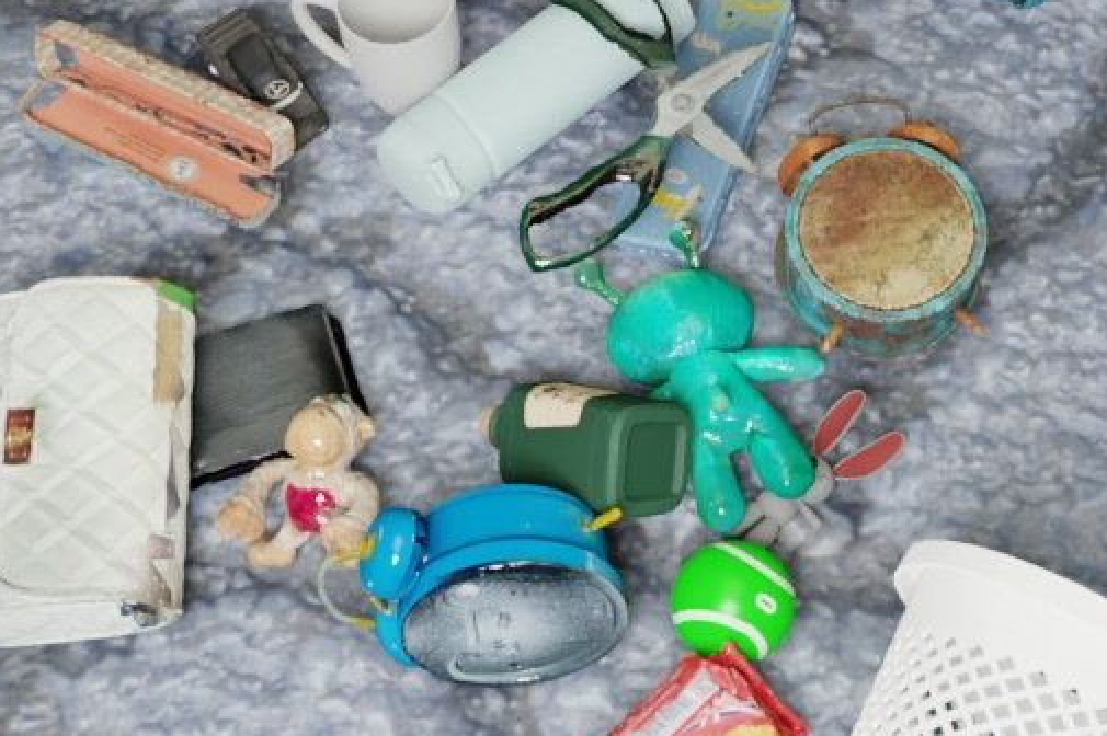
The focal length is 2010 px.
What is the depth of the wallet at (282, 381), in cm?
114.4
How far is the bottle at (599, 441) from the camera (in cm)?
109.1
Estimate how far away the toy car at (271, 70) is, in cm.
123.6
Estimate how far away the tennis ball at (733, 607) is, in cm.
105.1
